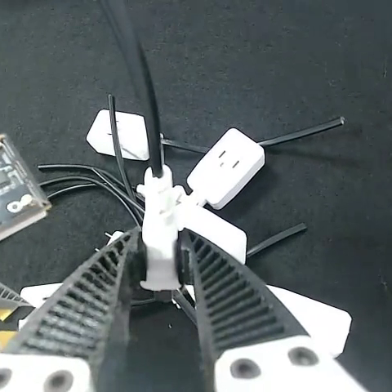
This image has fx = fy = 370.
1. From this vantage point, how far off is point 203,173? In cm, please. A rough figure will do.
24 centimetres.
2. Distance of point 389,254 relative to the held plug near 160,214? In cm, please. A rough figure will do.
15 centimetres.
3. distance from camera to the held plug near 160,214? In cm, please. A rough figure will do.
13 centimetres.
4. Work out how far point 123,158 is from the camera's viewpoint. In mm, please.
280 millimetres.
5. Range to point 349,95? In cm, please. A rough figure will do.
26 centimetres.
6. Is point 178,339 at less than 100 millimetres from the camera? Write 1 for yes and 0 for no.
0
